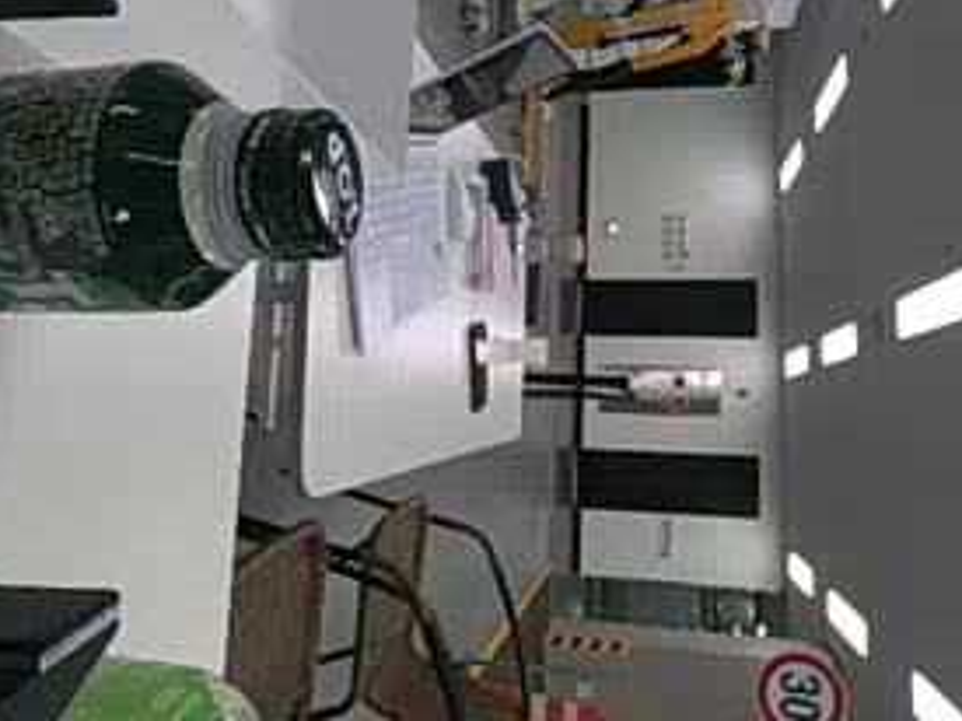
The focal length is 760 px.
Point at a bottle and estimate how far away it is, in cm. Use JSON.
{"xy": [75, 190], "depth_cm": 17.1}
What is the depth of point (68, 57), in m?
0.270
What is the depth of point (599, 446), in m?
7.642
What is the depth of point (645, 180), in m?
7.464
